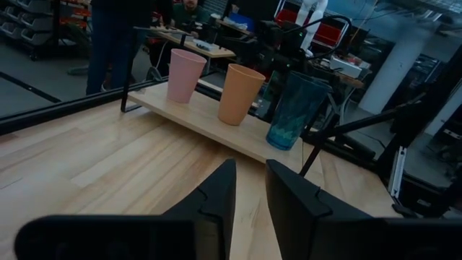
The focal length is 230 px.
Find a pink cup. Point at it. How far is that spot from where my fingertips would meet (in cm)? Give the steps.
Where the fingertips would meet: pixel (254, 173), depth ≈ 11.0 cm
Pink cup: pixel (188, 62), depth ≈ 50.3 cm
Ahead = object depth - fingertip depth = 50.3 - 11.0 = 39.3 cm
Right of the fingertips ≈ -10.5 cm
Down from the fingertips ≈ -17.0 cm
Distance = √(ahead² + right² + down²) = √(39.3² + (-10.5)² + (-17.0)²) = 44.1 cm
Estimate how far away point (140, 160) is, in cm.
39.6
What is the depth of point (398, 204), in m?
0.598
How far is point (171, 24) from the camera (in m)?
2.557
